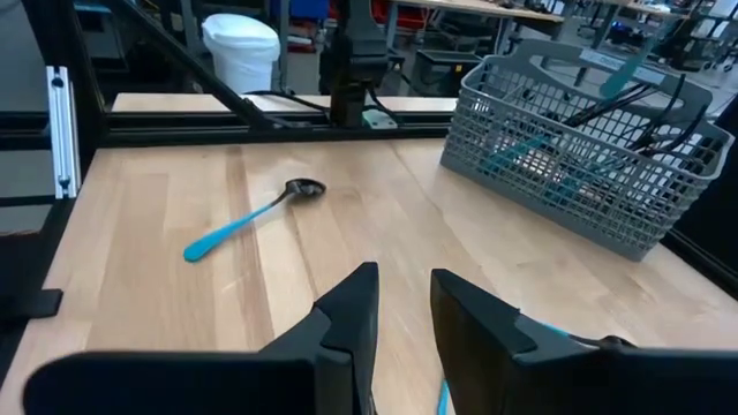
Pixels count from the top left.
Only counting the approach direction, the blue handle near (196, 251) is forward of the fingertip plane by 239 millimeters.
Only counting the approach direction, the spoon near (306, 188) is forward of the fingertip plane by 361 millimeters.
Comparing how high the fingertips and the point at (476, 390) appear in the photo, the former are higher.
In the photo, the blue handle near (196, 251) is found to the left of the gripper.
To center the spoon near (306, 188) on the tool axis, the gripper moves 95 millimeters to the left and 87 millimeters down.
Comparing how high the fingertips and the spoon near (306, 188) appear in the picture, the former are lower.
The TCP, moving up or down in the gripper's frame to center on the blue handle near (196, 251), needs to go 115 millimeters down.
